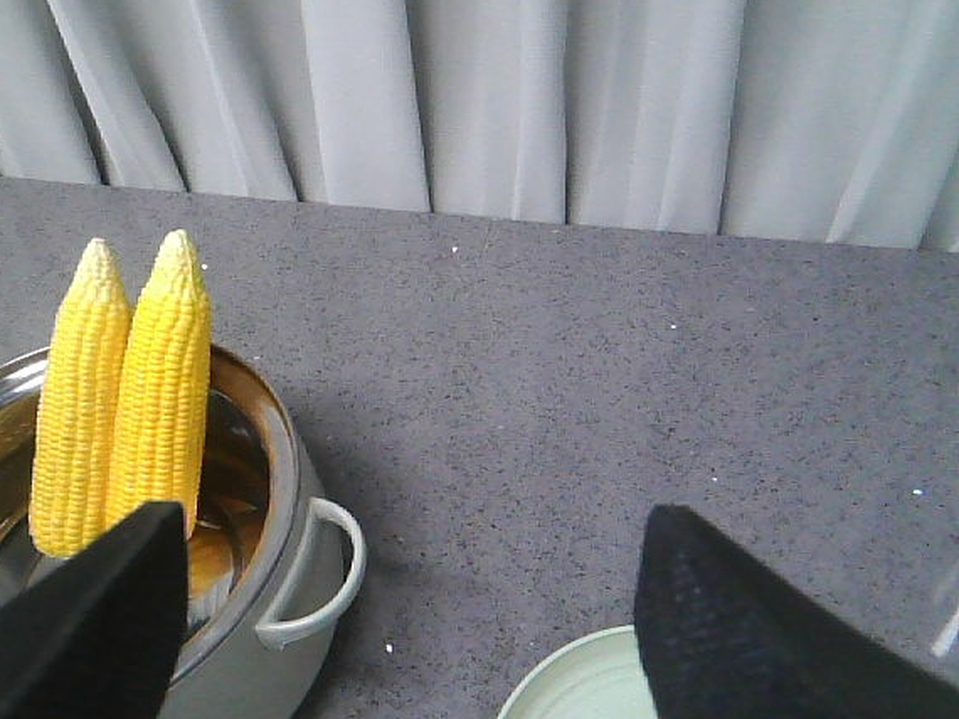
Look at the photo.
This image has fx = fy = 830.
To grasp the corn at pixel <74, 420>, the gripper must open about 3.9 centimeters.
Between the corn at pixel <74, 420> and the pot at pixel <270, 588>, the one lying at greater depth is the corn.
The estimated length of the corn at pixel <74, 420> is 17.6 centimeters.
